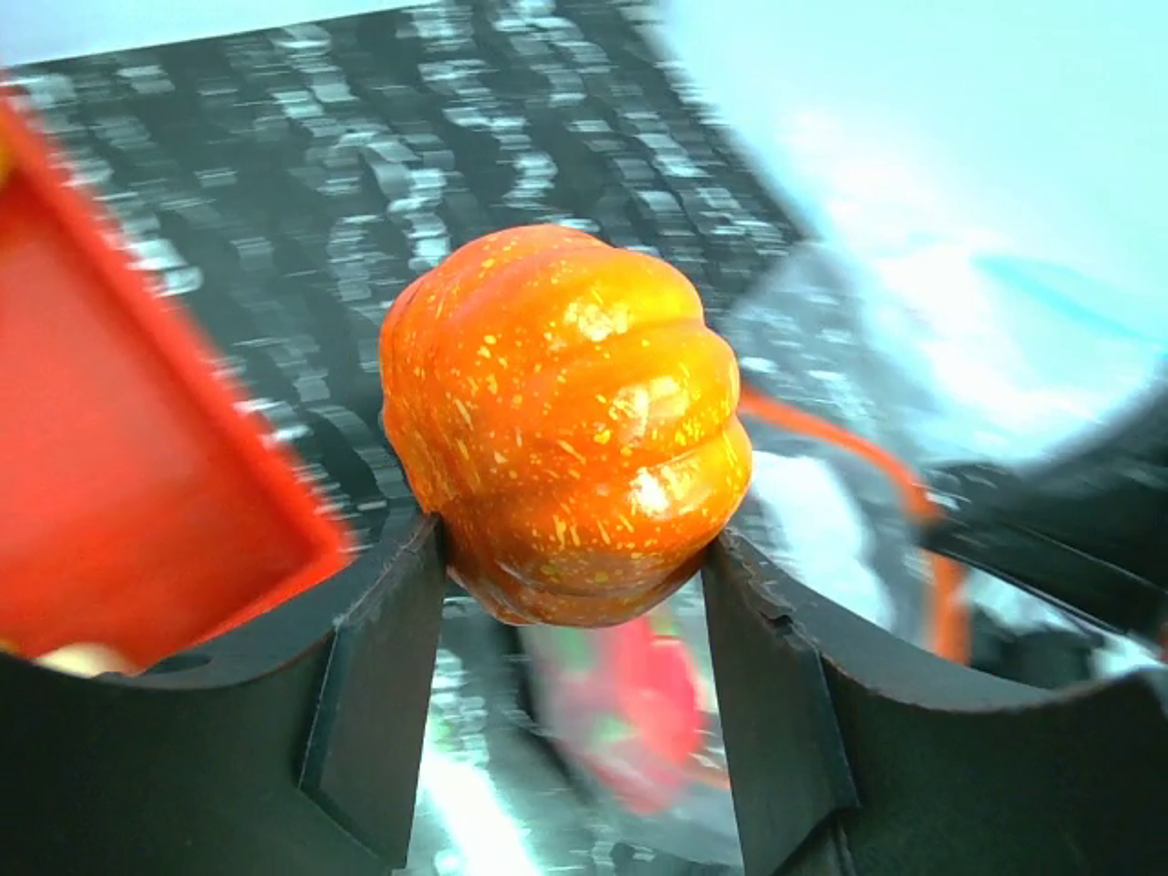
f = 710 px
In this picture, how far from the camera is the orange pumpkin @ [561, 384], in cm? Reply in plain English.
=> The distance between the lens and the orange pumpkin @ [561, 384] is 11.2 centimetres.
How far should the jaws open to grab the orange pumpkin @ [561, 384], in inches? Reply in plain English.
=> The span of the orange pumpkin @ [561, 384] from edge to edge is 2.7 inches.
